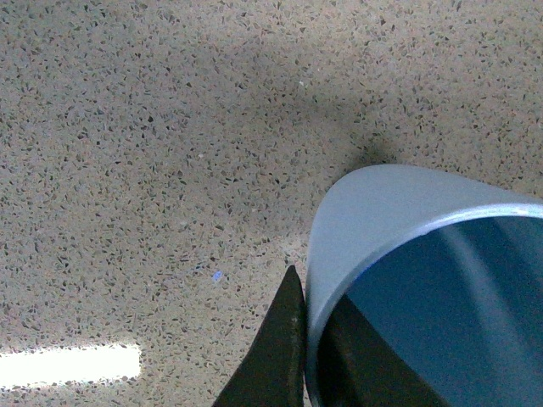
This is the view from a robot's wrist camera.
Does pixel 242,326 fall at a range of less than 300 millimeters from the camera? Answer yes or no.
yes
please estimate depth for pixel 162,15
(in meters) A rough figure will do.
0.17 meters
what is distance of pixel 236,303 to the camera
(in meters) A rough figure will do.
0.18 meters
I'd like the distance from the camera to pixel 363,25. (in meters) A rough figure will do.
0.17 meters
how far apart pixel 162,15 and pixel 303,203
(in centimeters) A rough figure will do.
12 centimeters
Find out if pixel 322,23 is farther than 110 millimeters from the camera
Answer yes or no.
yes
